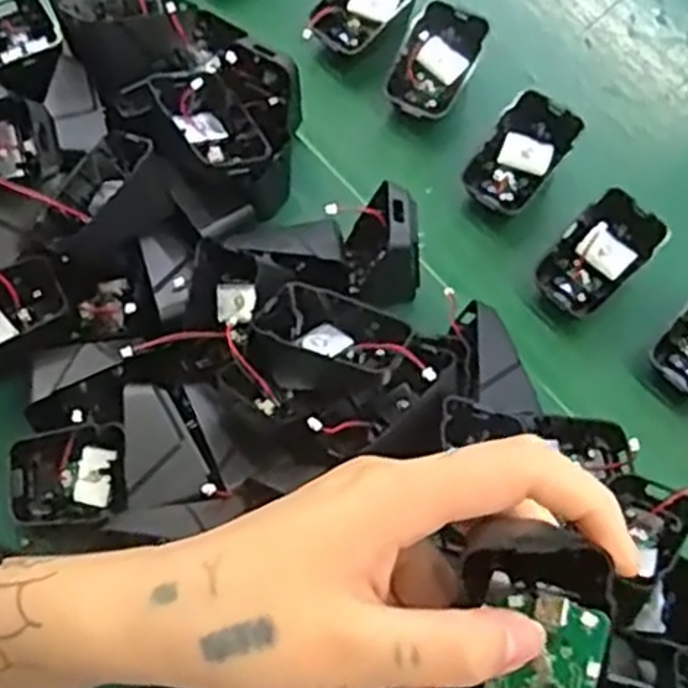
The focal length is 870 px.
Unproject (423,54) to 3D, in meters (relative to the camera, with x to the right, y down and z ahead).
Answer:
(0.049, -0.177, 0.546)

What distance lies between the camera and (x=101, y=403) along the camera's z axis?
0.443 m

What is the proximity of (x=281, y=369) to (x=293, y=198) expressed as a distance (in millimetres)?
135

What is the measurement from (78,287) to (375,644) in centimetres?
29.2

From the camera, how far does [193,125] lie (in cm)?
47.2

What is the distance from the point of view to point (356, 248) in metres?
0.492

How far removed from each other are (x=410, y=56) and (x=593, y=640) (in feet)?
1.254

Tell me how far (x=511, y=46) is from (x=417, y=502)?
0.418 metres

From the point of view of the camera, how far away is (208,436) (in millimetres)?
414

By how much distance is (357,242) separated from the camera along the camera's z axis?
0.491 m

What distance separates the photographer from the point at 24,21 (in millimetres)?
541

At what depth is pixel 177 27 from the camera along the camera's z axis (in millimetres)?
503

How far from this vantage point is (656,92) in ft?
1.858

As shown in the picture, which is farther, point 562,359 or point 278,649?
point 562,359

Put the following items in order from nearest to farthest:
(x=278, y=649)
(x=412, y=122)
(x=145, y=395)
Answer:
(x=278, y=649) → (x=145, y=395) → (x=412, y=122)

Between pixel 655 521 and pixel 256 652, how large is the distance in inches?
9.40

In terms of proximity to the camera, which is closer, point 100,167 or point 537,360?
point 100,167

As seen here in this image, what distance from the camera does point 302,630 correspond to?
9.05 inches

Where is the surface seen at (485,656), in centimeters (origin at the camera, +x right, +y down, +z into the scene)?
(3.9, 8.5, 23.3)

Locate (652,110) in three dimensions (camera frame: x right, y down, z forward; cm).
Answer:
(19.6, -14.8, 56.0)

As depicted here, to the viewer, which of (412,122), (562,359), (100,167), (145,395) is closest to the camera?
(145,395)

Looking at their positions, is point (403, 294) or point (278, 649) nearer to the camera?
point (278, 649)

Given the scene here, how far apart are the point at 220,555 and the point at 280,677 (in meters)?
0.037
